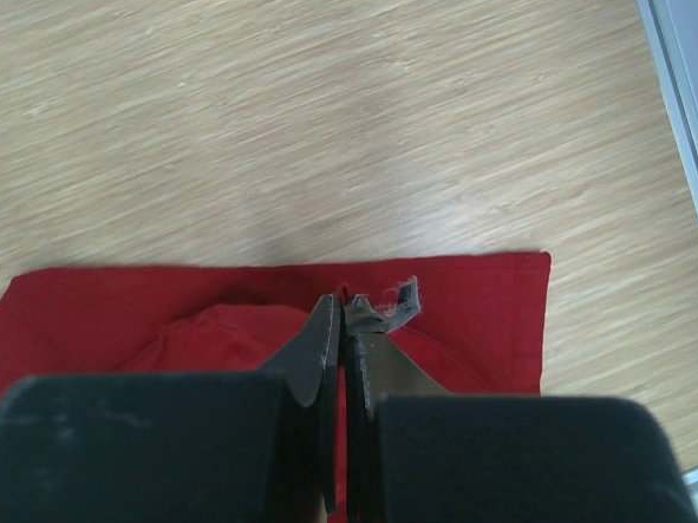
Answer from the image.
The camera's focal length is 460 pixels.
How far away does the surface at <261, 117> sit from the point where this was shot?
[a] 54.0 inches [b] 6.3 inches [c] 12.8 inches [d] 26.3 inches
[c] 12.8 inches
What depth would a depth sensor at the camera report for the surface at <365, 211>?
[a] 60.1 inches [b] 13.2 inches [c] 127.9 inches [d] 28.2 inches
[b] 13.2 inches
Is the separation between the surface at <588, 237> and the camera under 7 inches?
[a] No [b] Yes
[a] No
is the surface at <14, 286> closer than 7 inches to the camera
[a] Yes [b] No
[b] No
